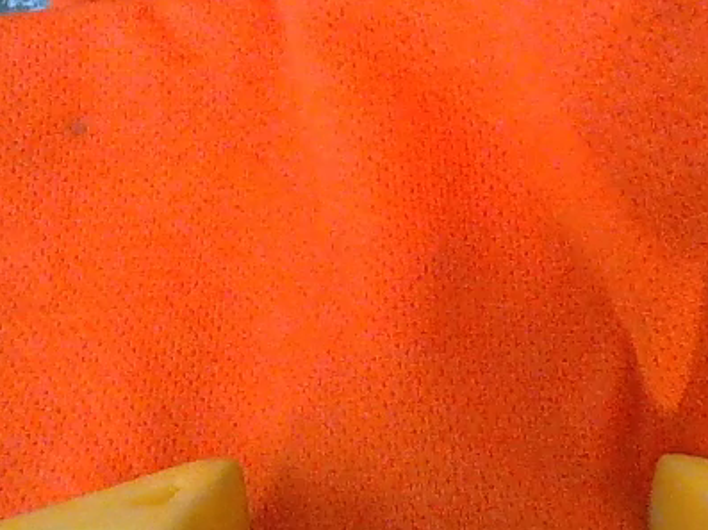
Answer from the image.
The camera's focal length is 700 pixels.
Distance of pixel <56, 240> from the lens?
1. 10 inches
2. 5 inches
2.
Distance of pixel <29, 439> from the lens?
1. 9 inches
2. 5 inches
3. 1 inch
4. 2 inches
2.
Distance of the creased orange cloth at <457, 163> from the lens?
1. 4 inches
2. 3 inches
3. 11 inches
4. 7 inches
1.
Distance of pixel <134, 198> from the lens?
1. 2 inches
2. 11 inches
3. 5 inches
4. 1 inch
3.
Distance of pixel <18, 107> from the lens?
1. 1 inch
2. 3 inches
3. 2 inches
4. 5 inches
4.
Distance of pixel <22, 261> from the lens?
1. 5 inches
2. 3 inches
1.
